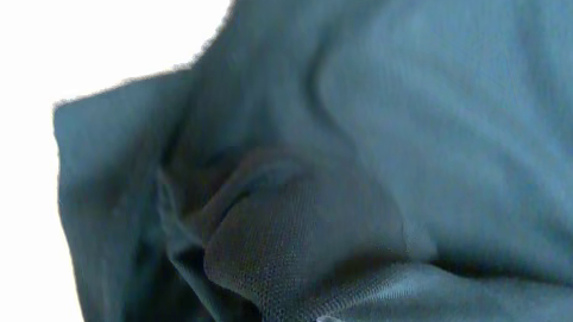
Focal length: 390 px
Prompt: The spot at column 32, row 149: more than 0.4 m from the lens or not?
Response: no

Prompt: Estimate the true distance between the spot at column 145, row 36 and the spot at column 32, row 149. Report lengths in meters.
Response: They're about 0.081 m apart.

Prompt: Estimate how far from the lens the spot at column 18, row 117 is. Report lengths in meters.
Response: The depth is 0.188 m.

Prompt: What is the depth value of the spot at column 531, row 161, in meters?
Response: Roughly 0.202 m from the viewpoint.

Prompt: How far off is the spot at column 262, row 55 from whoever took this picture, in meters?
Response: The camera is 0.186 m from the spot at column 262, row 55.

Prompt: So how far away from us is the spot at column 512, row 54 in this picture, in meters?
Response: It's roughly 0.197 m from the lens.

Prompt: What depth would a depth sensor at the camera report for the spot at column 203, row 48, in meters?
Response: The spot at column 203, row 48 sits about 0.187 m away.

